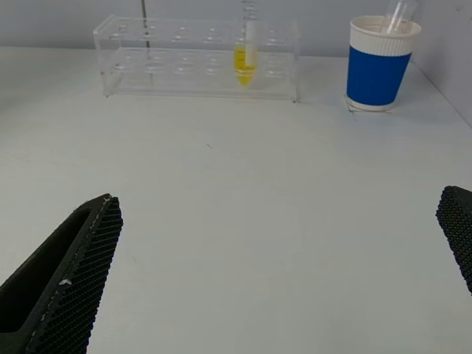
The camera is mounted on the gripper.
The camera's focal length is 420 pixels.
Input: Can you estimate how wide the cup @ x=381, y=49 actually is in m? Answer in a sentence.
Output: That'd be about 0.063 m.
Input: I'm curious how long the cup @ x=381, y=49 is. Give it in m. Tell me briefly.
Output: Maybe 0.109 m.
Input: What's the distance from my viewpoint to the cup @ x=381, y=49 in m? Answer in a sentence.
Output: The camera is 0.450 m from the cup @ x=381, y=49.
